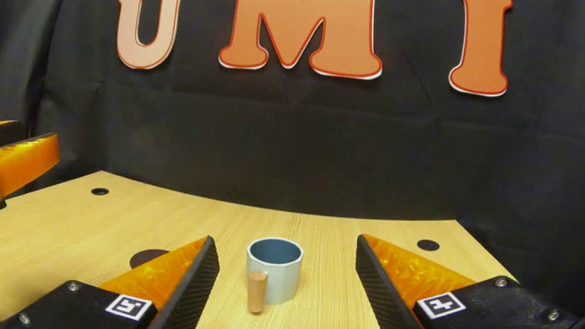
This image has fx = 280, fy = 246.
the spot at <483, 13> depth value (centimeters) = 38.2
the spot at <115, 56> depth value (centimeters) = 61.3
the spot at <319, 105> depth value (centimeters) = 53.8
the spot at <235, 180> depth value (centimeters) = 65.6
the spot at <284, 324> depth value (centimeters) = 29.4
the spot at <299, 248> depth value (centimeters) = 34.8
